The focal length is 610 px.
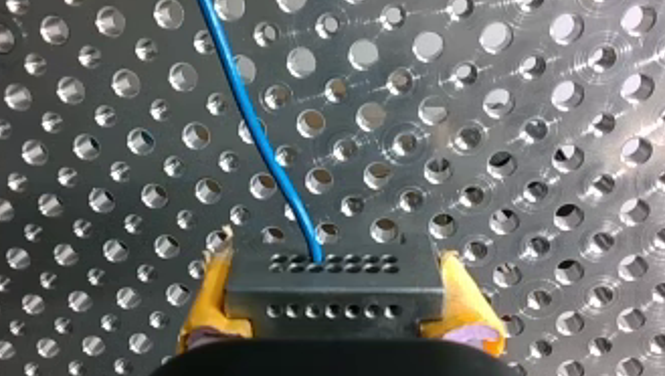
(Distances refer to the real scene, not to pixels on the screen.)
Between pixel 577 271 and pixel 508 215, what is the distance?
31 mm

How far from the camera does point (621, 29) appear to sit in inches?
7.14

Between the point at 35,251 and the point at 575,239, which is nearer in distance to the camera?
the point at 575,239

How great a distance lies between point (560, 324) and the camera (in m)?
0.22

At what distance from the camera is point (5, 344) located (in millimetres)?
249

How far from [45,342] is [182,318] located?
0.06m

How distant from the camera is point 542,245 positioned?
207mm

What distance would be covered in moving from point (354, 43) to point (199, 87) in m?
0.05

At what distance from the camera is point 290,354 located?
0.08 metres

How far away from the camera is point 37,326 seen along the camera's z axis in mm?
242

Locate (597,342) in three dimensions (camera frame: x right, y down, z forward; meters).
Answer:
(0.094, 0.055, 0.218)

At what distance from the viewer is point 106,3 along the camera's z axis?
0.641ft

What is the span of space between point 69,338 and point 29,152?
0.08 meters

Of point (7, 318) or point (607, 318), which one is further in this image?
point (7, 318)

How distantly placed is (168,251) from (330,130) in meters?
0.08

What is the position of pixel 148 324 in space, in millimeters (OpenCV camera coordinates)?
(-71, 53, 236)

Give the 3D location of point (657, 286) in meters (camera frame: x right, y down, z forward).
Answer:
(0.110, 0.033, 0.207)

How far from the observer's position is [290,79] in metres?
0.20

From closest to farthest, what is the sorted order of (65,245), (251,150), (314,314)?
(314,314) < (251,150) < (65,245)

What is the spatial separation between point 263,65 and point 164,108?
38 millimetres

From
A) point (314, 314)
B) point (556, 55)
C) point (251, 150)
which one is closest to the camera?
point (314, 314)

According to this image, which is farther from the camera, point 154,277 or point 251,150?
point 154,277

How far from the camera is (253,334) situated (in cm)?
11.9
